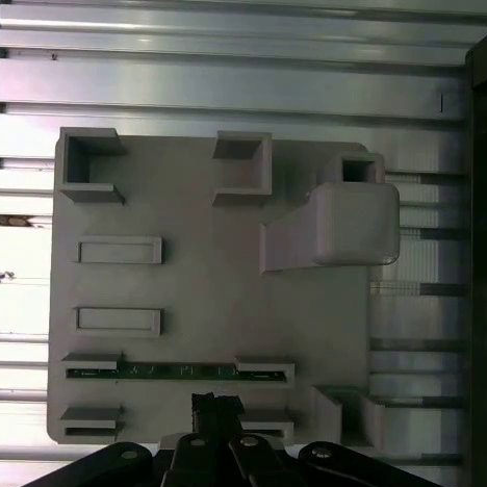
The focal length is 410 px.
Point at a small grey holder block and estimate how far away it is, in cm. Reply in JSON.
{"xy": [134, 323], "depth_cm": 26.6}
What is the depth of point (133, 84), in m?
0.291
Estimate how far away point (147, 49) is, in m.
0.293
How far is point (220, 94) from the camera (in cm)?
29.2
